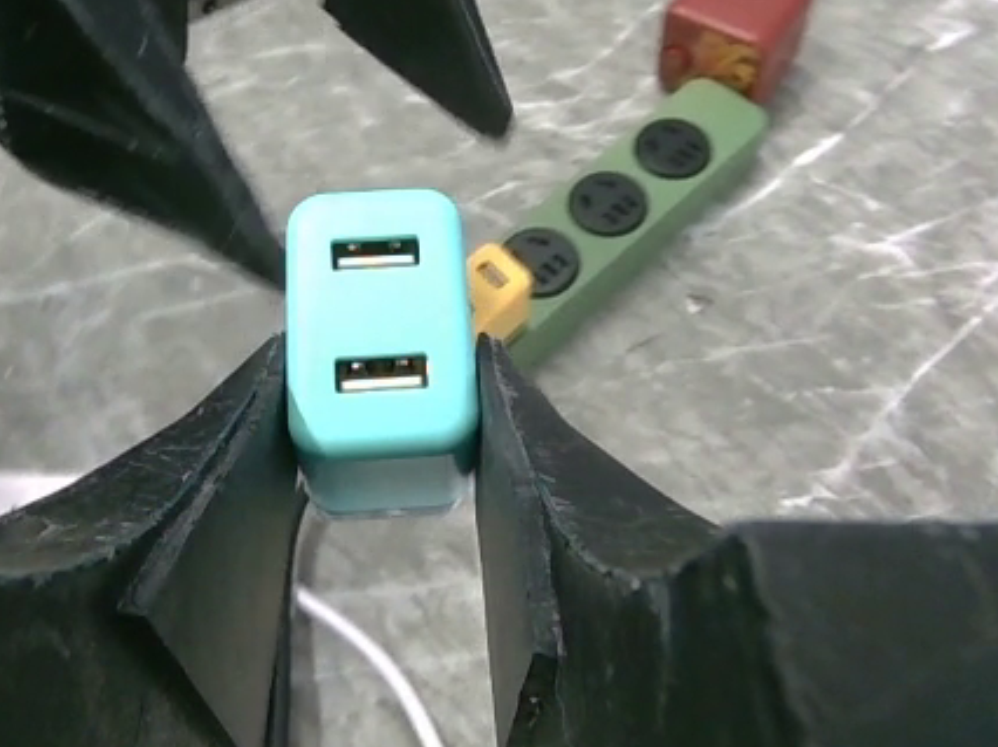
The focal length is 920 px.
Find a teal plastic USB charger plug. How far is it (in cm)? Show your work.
Pixel: (378, 305)
Opposite edges: (287, 356), (474, 346)
Size in pixels = √((474 − 287)² + (356 − 346)²) = 187 px
Actual size ≈ 2.5 cm
Distance from the camera = focal length × actual size ÷ size in pixels = 920 × 2.5 ÷ 187 = 12.3 cm
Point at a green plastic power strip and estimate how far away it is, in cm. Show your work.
Pixel: (636, 195)
Opposite edges: (583, 174), (656, 253)
Size in pixels = √((656 − 583)² + (253 − 174)²) = 108 px
Actual size ≈ 5.0 cm
Distance from the camera = focal length × actual size ÷ size in pixels = 920 × 5.0 ÷ 108 = 42.6 cm
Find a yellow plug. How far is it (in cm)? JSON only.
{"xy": [497, 289], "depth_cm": 35.1}
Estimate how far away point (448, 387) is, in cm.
12.2
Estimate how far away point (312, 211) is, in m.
0.133
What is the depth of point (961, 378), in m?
0.386
